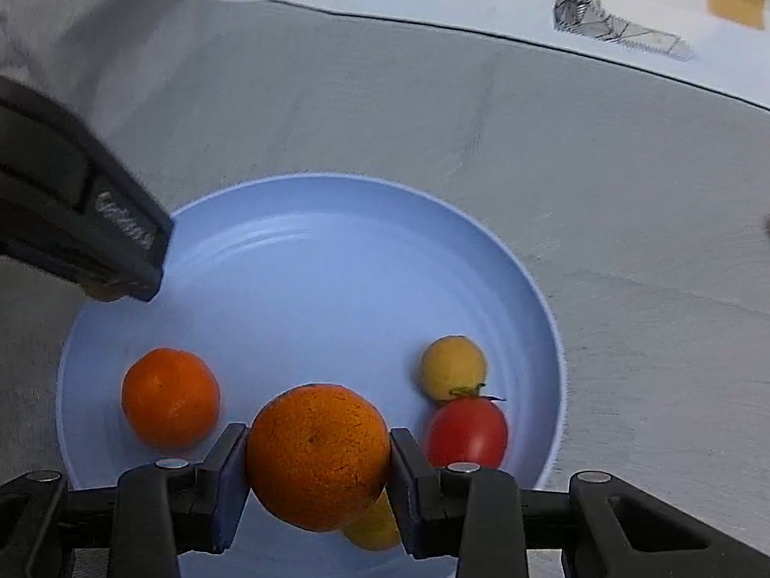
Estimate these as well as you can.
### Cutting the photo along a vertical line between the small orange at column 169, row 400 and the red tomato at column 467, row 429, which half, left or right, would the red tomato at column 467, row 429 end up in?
right

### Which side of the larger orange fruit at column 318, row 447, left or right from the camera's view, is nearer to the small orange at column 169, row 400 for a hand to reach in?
left

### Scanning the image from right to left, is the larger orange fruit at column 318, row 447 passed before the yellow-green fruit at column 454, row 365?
no

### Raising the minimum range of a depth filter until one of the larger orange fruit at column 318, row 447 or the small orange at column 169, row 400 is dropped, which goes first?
the larger orange fruit

